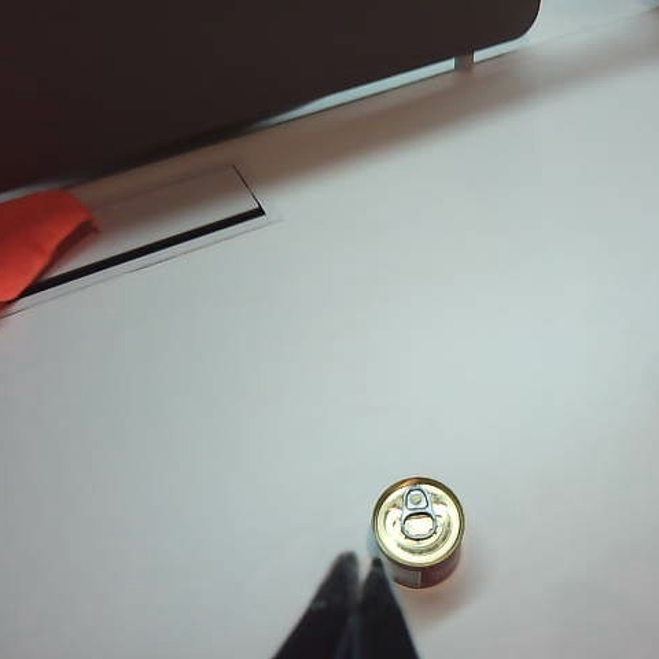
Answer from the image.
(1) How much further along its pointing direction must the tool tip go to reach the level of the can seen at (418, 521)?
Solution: Around 19.8 cm to go.
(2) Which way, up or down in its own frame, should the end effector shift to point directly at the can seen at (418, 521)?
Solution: Shift down.
